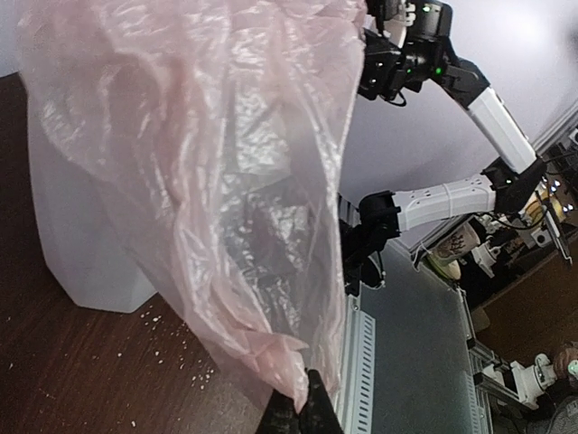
the bin at column 86, row 245 depth estimate (mm):
184
greater camera distance (the point at column 284, row 420, the point at column 230, row 306):
point at column 230, row 306
distance between the point at column 417, row 180 and the bin at column 86, row 245 (mm):
726
the point at column 479, row 144 vs the point at column 525, row 158 farther:
point at column 479, row 144
the point at column 417, row 180 observed depth (mm):
729
the point at column 526, row 41 or the point at column 89, row 211 in front:
point at column 89, row 211
